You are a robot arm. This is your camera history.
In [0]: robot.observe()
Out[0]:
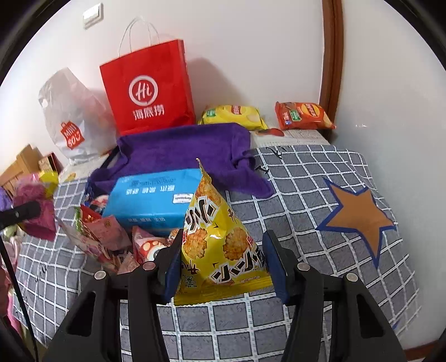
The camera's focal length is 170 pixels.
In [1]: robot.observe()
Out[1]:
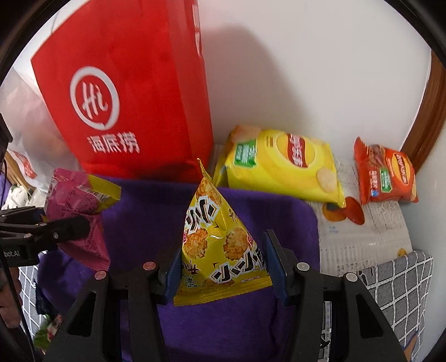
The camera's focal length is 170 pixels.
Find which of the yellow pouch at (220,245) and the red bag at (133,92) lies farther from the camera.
That would be the red bag.
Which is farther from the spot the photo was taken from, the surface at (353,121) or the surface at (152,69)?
The farther one is the surface at (353,121).
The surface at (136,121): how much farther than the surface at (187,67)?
Approximately 21 mm.
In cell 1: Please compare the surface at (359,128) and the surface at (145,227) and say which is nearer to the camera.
Should be the surface at (145,227).
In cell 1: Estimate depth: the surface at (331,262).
About 165 mm.
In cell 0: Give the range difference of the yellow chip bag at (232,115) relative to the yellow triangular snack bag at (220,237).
Roughly 364 mm farther from the camera.
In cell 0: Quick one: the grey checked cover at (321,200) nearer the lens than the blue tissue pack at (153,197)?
no
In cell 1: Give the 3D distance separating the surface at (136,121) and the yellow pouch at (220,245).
I get 147 mm.
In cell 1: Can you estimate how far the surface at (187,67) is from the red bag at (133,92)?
roughly 55 mm
